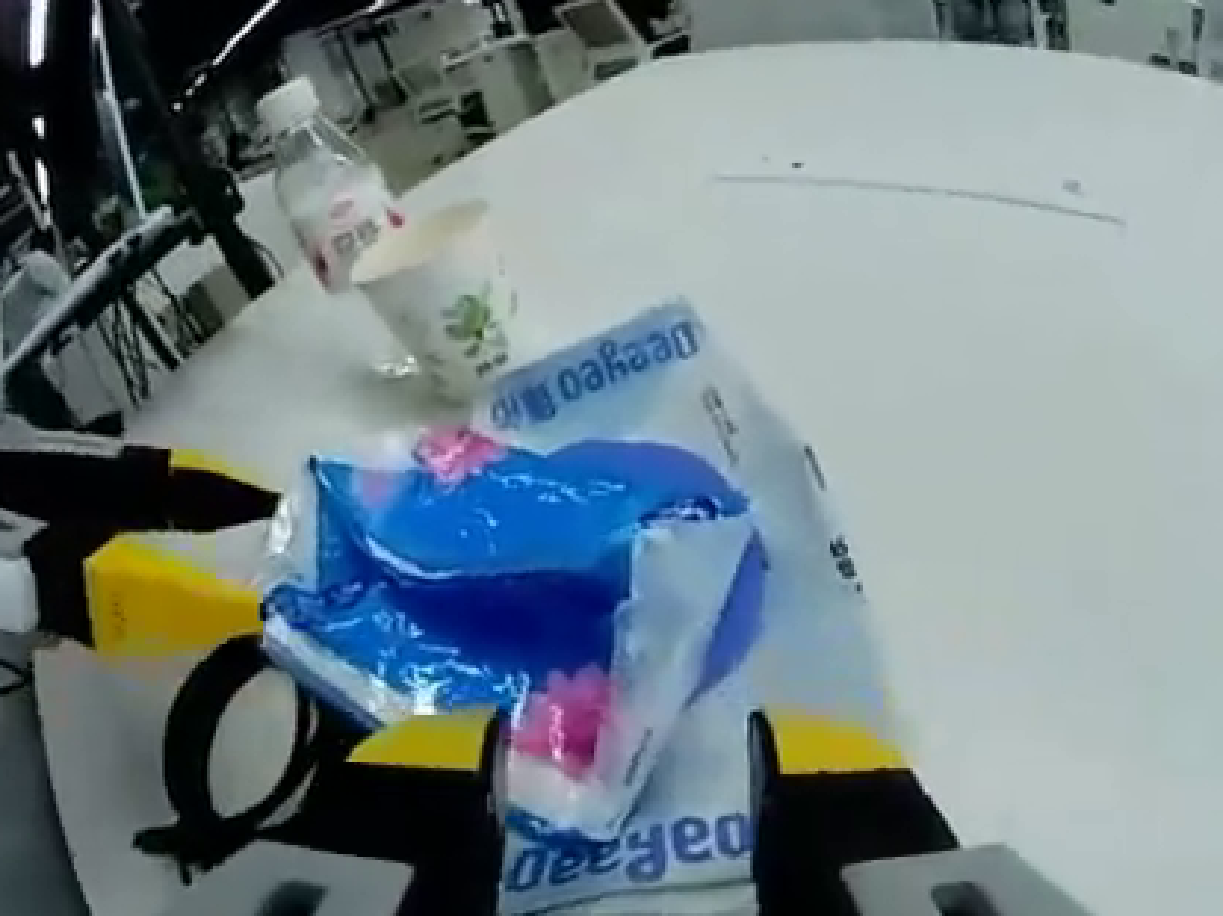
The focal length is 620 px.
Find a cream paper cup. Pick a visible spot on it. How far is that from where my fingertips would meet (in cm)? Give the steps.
Where the fingertips would meet: at (675, 693), depth ~ 12.8 cm
Cream paper cup: at (432, 276), depth ~ 24.4 cm
Forward = object depth - fingertip depth = 24.4 - 12.8 = 11.6 cm
Right of the fingertips ~ -9.1 cm
Down from the fingertips ~ -12.3 cm
Total distance = sqrt(forward**2 + right**2 + down**2) = sqrt(11.6**2 + (-9.1)**2 + (-12.3)**2) = 19.2 cm
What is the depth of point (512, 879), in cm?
11.3
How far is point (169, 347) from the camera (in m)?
1.33
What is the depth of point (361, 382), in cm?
35.1
